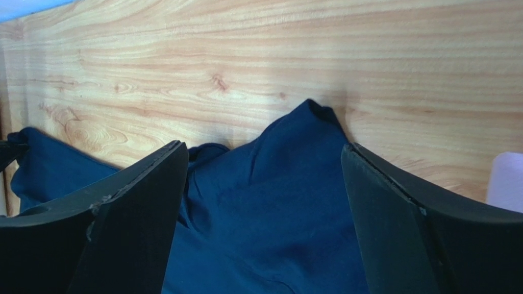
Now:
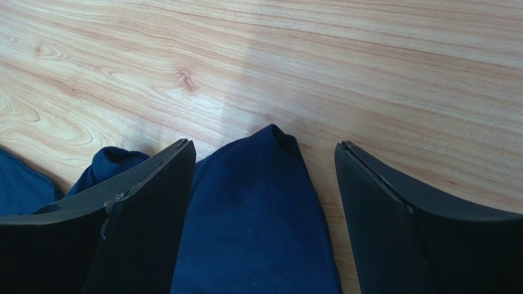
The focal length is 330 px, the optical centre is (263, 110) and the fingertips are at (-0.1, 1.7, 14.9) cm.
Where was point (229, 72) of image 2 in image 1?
[248, 68]
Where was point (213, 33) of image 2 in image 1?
[230, 42]
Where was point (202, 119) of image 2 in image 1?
[236, 109]
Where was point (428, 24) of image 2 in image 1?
out of view
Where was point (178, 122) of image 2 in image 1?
[220, 116]
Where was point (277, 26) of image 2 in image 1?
[273, 23]
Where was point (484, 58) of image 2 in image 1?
[430, 4]
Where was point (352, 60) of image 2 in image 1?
[333, 34]
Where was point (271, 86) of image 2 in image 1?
[279, 70]
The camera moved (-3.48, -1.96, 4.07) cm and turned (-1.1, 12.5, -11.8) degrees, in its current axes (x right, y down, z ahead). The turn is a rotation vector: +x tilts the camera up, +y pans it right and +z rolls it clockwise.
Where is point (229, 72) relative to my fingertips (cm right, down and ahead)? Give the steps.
In image 1: (248, 68)
Lens distortion: small
Corrected for the turn = (248, 68) rotated by (1.1, -12.5, 11.8) degrees = (184, 50)
Parallax in x = 184 - 229 = -45 px
Pixels from centre = 184 - 263 = -79 px
Depth = (focal length × move right - pixels from centre × move ahead) / parallax = (330 × (-3.48) - (-79) × 4.07) / (-45) = (-1148.4 - (-321.53)) / (-45) = -826.87 / (-45) = 18.4 cm
Right of the camera = (x - centre x) × depth / focal length = (229 - 263) × 18.4 / 330 = -1.9 cm
Down from the camera = (y - centre y) × depth / focal length = (72 - 110) × 18.4 / 330 = -2.1 cm
From the fingertips = (right, down, depth) - fingertips = (-1.9, -2.1, 18.4) - (-0.1, 1.7, 14.9) = (-1.8, -3.8, 3.5) cm
If I closed now, would that point be between the fingertips? no
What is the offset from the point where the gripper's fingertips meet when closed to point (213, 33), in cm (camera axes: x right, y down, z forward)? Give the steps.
In image 1: (230, 42)
Lens distortion: small
Corrected for the turn = (230, 42) rotated by (1.1, -12.5, 11.8) degrees = (171, 19)
Parallax in x = 171 - 213 = -42 px
Pixels from centre = 171 - 263 = -92 px
Depth = (focal length × move right - pixels from centre × move ahead) / parallax = (330 × (-3.48) - (-92) × 4.07) / (-42) = (-1148.4 - (-374.44)) / (-42) = -773.96 / (-42) = 18.4 cm
Right of the camera = (x - centre x) × depth / focal length = (213 - 263) × 18.4 / 330 = -2.8 cm
Down from the camera = (y - centre y) × depth / focal length = (33 - 110) × 18.4 / 330 = -4.3 cm
From the fingertips = (right, down, depth) - fingertips = (-2.8, -4.3, 18.4) - (-0.1, 1.7, 14.9) = (-2.7, -6.0, 3.5) cm
If I closed now, would that point be between the fingertips? no
